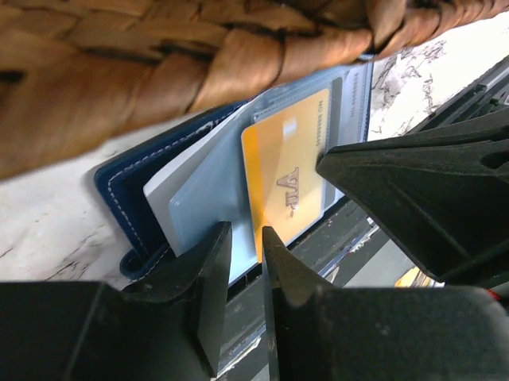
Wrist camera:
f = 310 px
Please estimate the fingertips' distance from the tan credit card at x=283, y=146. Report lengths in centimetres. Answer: approximately 4.5 cm
